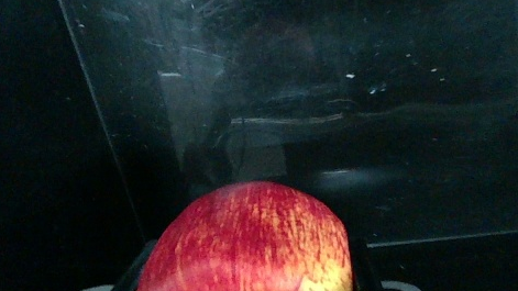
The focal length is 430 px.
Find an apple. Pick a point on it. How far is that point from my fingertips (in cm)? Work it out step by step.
Where the fingertips would meet: at (257, 257), depth: about 16.4 cm
Apple: at (244, 267), depth: about 10.8 cm
Forward = object depth - fingertip depth = 10.8 - 16.4 = -5.6 cm
Right of the fingertips: about 0.0 cm
Down from the fingertips: about -1.9 cm
Straight-line distance = sqrt(forward^2 + right^2 + down^2) = sqrt((-5.6)^2 + 0.0^2 + (-1.9)^2) = 5.9 cm
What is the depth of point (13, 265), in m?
0.156
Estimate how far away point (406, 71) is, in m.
0.218
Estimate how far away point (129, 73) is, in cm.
21.9
